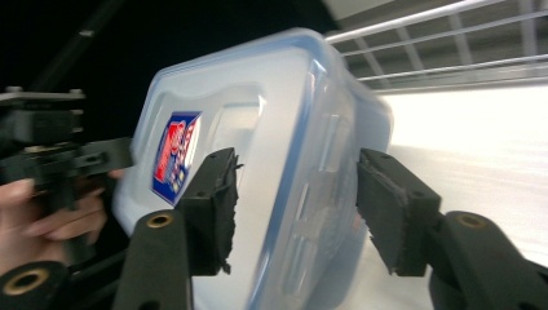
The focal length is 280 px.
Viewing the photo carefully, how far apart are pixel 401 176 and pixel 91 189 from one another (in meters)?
0.28

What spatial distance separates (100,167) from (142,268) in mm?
201

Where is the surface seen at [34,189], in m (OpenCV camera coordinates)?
(-0.188, 0.027, 0.218)

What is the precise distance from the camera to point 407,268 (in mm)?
73

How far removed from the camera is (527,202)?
10.27 inches

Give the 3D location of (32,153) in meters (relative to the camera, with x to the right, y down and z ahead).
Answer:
(-0.206, -0.001, 0.238)

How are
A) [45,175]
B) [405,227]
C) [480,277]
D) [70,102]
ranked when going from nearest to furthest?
[480,277] < [405,227] < [45,175] < [70,102]

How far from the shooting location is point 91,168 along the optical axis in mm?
219

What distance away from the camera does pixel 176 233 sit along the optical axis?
0.06m

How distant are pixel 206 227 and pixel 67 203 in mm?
220

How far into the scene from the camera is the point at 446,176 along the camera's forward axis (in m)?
0.32

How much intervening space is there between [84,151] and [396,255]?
232 millimetres

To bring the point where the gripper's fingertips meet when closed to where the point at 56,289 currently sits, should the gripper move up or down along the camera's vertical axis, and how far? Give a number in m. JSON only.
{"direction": "down", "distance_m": 0.019}

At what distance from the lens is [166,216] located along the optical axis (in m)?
0.07

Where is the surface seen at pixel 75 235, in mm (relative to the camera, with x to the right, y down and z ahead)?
(-183, 75, 257)

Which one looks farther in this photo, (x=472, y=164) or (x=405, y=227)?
(x=472, y=164)

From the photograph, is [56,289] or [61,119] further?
[61,119]

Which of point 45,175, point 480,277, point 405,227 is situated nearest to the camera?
point 480,277

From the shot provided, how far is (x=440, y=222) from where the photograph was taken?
0.07 m

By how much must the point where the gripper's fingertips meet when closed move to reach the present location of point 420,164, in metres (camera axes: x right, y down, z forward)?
(0.170, 0.006, 0.227)

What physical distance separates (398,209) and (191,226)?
0.05 metres

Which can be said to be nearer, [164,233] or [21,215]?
[164,233]

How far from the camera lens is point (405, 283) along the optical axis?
294 mm

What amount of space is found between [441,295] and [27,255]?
0.33 metres

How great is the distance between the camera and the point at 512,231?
0.842 feet

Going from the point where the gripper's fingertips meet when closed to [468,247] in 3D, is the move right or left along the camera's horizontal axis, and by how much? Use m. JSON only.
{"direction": "right", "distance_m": 0.031}

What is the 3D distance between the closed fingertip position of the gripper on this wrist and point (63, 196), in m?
0.21
